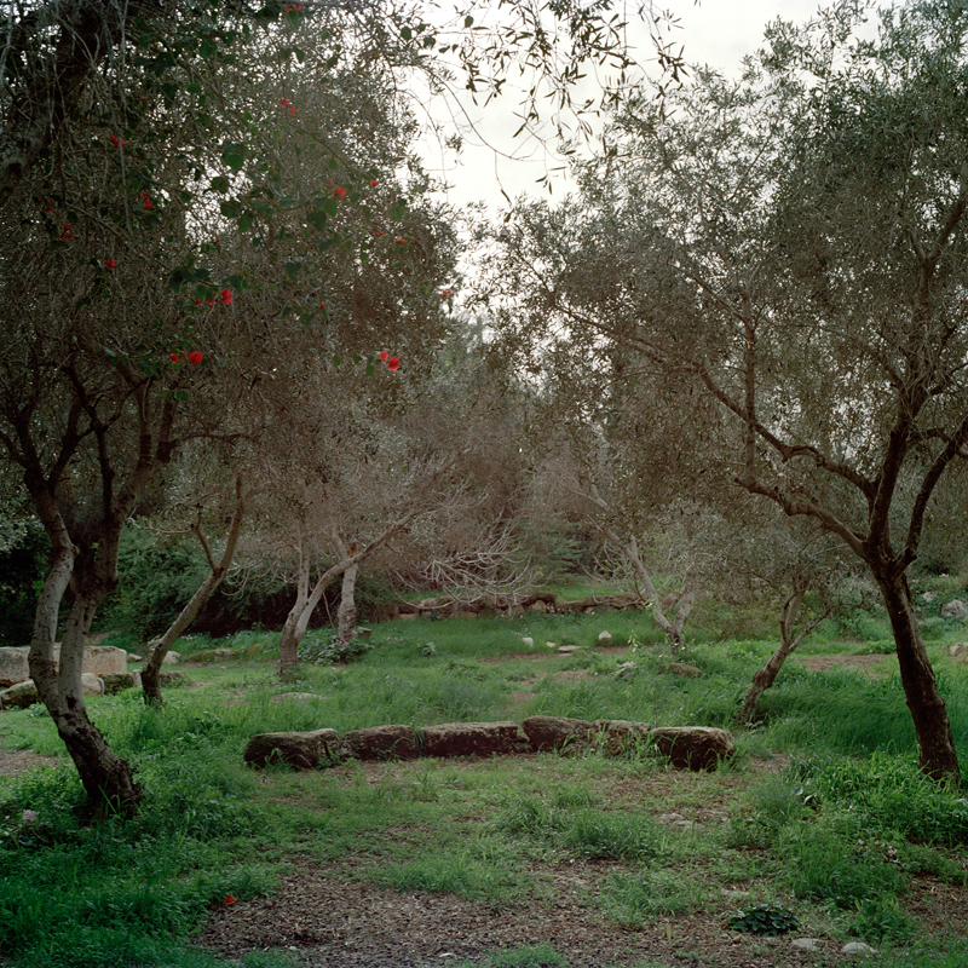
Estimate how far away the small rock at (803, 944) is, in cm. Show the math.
Edges: (792, 940), (819, 947)
True size ≈ 16.9 cm
Apparent size = √((819 − 792)² + (947 − 940)²) = 28 px
Focal length ≈ 830 px
Distance from the camera = focal length × true size / apparent size = 830 × 16.9 / 28 = 501.0 cm
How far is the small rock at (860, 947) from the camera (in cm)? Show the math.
Edges: (840, 950), (876, 950)
True size ≈ 21.3 cm
Apparent size = 876 − 840 = 36 px
Distance from the camera = focal length × true size / apparent size = 830 × 21.3 / 36 = 491.1 cm
